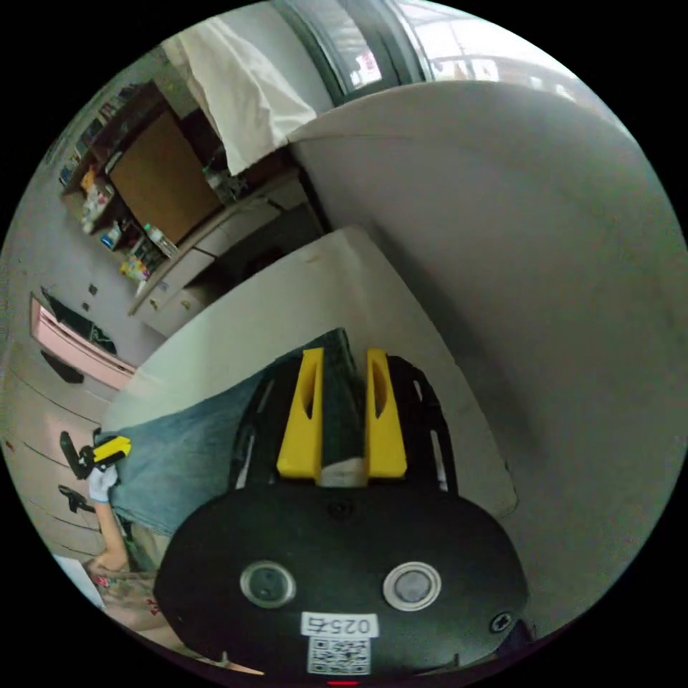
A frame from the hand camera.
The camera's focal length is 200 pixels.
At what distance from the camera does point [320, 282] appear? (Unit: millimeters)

~279 millimeters.

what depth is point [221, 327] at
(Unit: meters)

~0.318 meters.

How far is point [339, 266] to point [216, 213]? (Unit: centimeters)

~114.1 centimeters.

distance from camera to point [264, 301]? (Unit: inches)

~11.9 inches.

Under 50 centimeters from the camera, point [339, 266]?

Yes.

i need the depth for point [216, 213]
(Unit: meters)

~0.852 meters.

